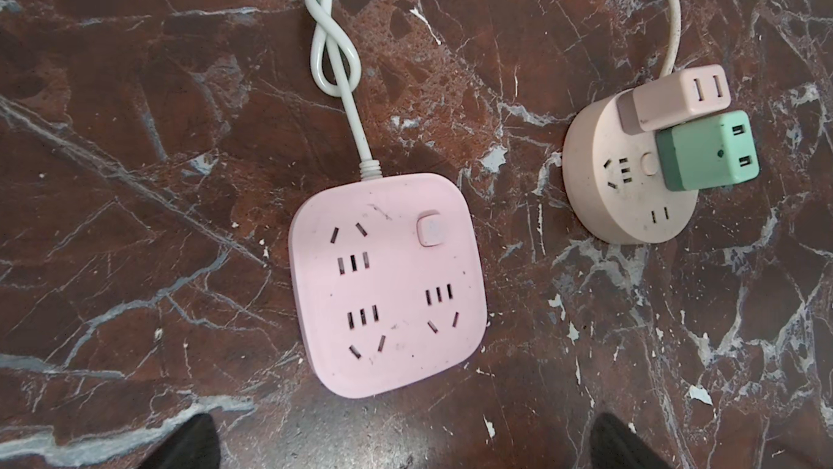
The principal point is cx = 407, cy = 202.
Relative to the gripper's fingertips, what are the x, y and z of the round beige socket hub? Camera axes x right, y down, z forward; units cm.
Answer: (14.6, -4.9, 17.7)
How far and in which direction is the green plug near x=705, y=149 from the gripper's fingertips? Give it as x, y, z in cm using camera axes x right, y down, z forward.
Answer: (18.6, -8.3, 16.1)
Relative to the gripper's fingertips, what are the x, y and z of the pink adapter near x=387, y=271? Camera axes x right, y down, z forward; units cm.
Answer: (-0.9, -1.9, 11.5)
